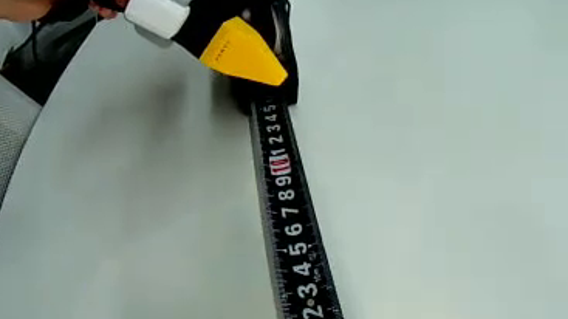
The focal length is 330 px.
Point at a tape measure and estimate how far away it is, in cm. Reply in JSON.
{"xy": [302, 276], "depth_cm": 12.4}
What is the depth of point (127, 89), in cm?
26.3
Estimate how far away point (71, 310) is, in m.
0.133
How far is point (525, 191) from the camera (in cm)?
16.0
